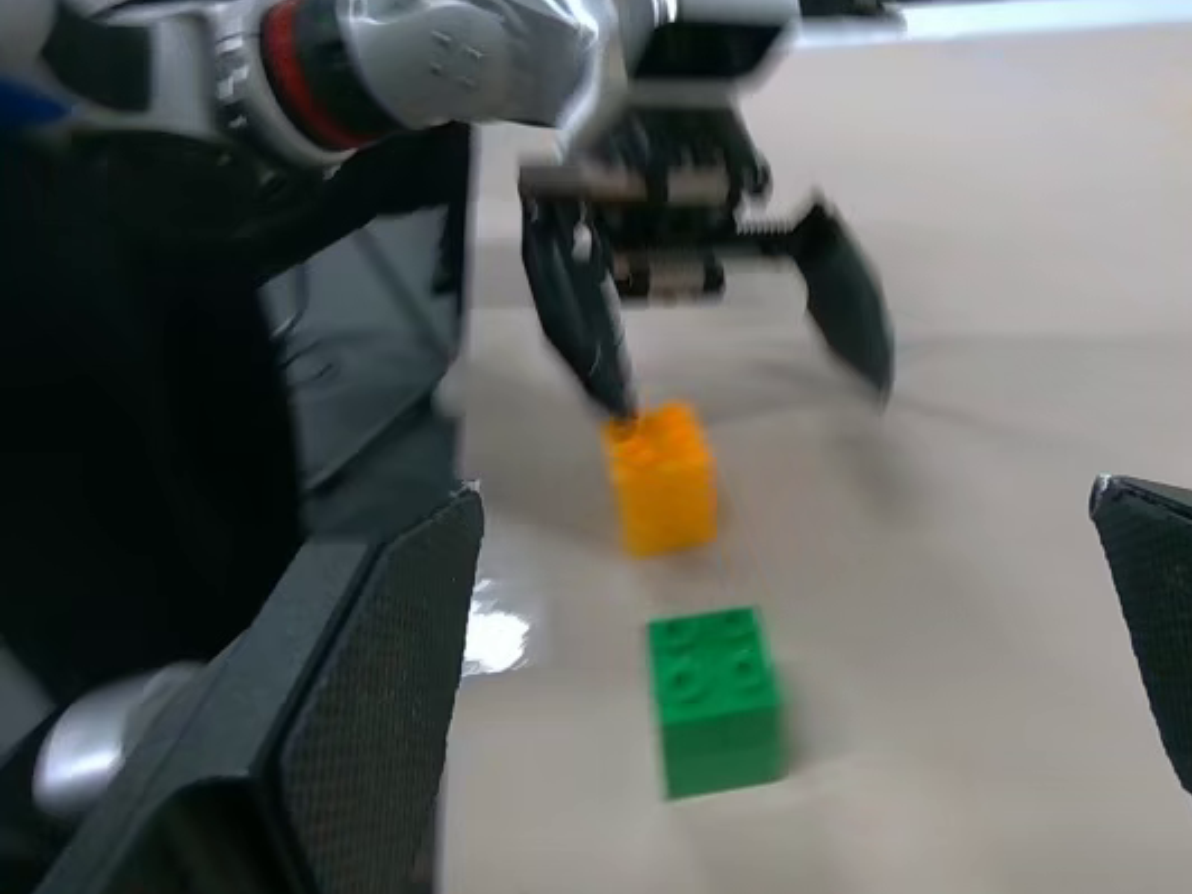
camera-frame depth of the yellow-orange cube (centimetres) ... 27.2
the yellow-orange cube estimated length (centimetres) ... 4.9
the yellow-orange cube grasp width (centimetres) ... 3.1
